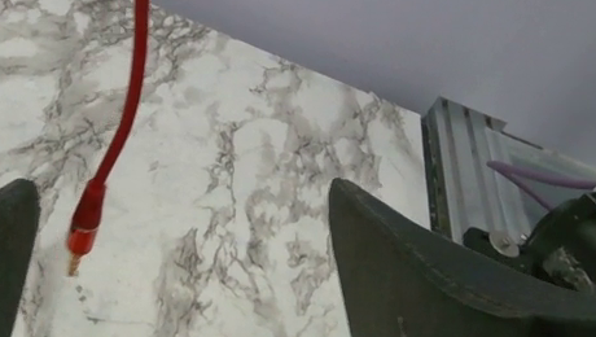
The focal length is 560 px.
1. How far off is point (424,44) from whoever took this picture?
Approx. 679 mm
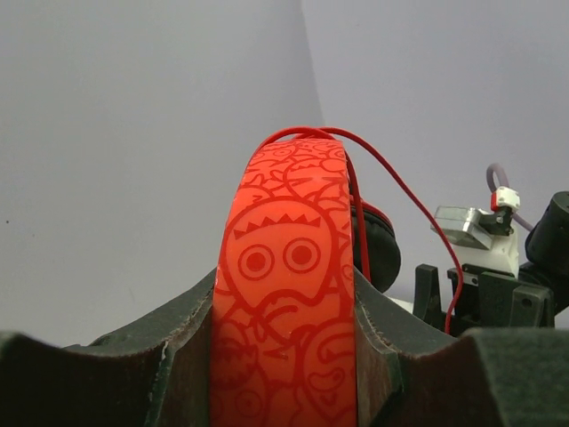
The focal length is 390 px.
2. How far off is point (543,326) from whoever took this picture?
Approx. 275 mm
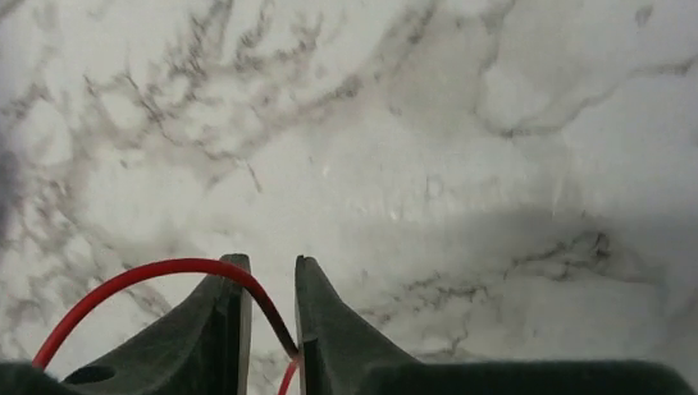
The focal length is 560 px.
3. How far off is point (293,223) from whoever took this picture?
Approx. 224 mm
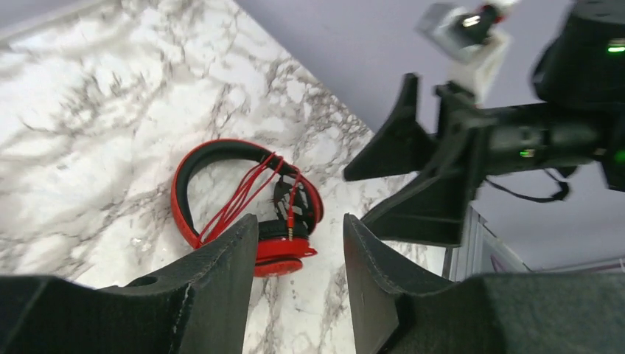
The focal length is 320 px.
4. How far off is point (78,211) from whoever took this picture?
Approx. 325 mm
